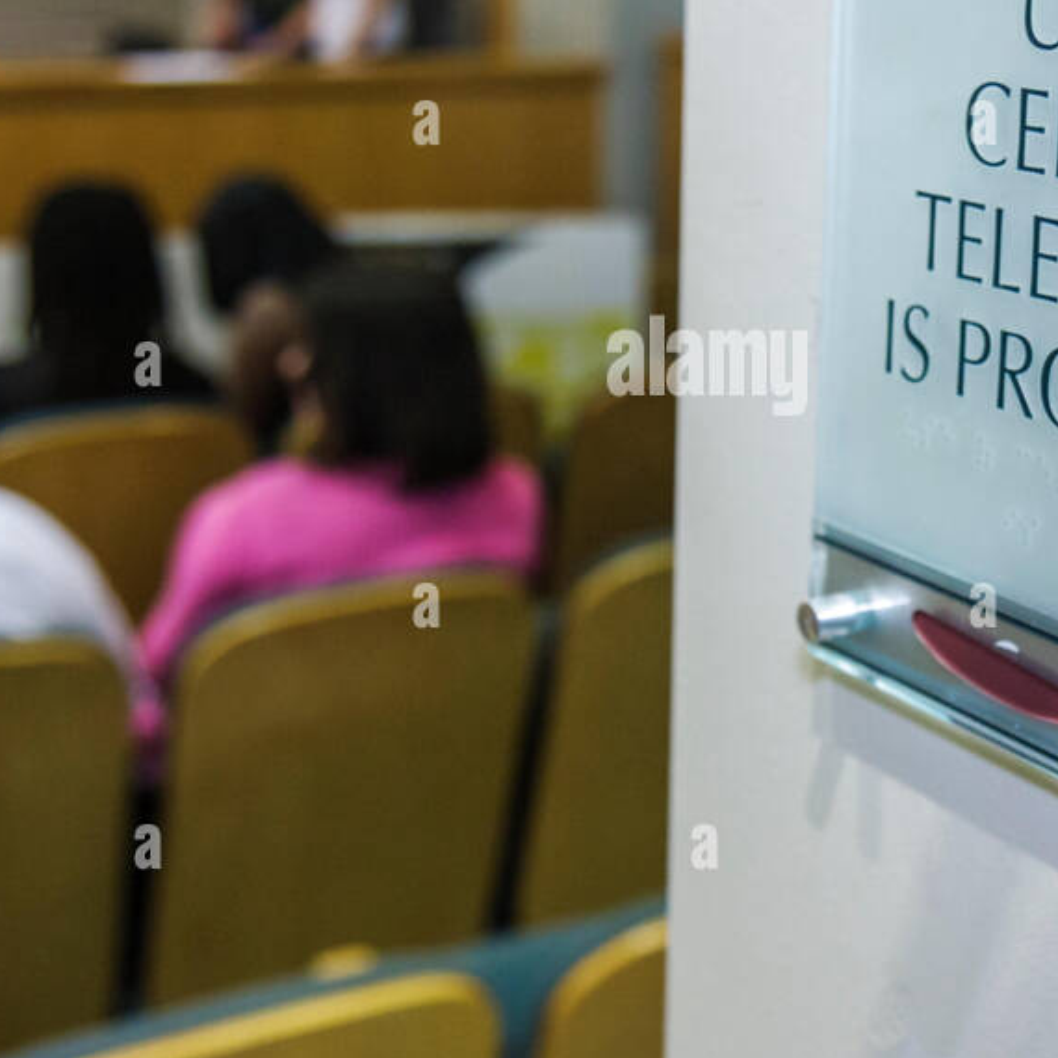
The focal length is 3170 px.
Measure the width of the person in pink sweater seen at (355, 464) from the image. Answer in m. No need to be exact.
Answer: About 0.5 m
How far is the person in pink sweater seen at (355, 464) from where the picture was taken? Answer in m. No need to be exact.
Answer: About 5.0 m
